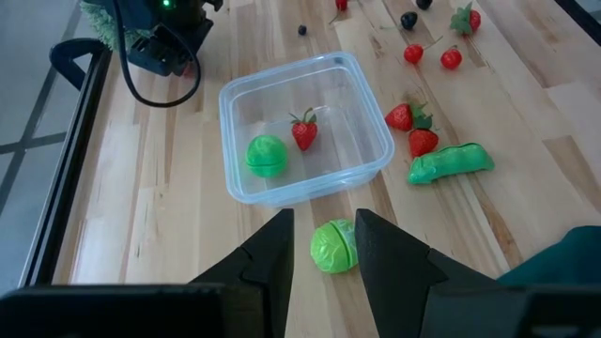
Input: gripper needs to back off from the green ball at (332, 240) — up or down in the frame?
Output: up
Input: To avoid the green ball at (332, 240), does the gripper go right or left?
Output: left
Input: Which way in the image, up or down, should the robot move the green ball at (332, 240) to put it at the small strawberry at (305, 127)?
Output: up
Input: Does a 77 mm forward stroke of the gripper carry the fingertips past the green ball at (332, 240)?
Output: no
